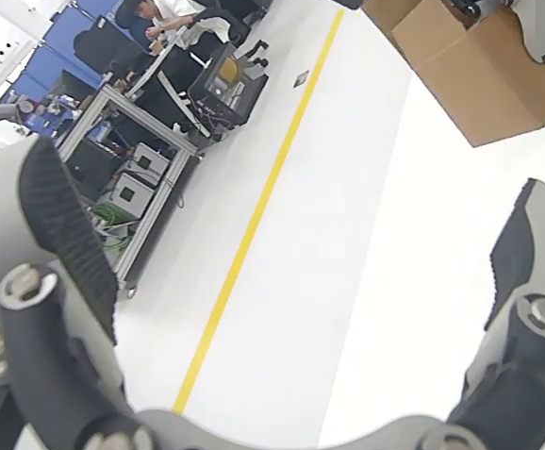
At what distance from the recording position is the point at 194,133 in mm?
3610

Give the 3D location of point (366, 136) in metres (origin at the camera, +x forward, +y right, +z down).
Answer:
(2.007, 0.427, -0.400)

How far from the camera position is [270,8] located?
14.307ft

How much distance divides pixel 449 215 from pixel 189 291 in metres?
2.079

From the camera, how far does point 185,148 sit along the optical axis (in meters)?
3.429

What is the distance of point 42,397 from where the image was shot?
0.241 feet

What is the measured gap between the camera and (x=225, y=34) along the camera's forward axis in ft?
11.345

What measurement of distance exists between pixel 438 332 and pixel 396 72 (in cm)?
181.4

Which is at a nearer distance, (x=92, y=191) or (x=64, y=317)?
(x=64, y=317)

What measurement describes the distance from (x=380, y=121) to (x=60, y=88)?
8.469ft

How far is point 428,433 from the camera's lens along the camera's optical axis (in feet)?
0.213

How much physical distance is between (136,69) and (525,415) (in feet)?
11.455

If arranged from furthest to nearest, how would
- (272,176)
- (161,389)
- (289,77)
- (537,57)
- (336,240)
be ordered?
(289,77), (272,176), (161,389), (336,240), (537,57)

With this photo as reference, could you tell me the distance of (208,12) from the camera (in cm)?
340.0

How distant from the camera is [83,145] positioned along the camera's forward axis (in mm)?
3448

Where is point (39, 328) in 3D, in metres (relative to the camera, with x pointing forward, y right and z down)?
(0.078, -0.039, 0.017)

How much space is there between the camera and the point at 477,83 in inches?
12.19

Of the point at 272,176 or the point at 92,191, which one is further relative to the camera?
the point at 92,191

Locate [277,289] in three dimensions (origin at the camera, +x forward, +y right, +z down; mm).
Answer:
(1952, 23, 266)

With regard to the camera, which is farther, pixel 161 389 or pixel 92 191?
pixel 92 191

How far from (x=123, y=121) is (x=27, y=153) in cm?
374.4

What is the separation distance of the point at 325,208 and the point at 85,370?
1.916 m

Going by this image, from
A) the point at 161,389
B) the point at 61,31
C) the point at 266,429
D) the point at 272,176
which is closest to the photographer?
the point at 266,429
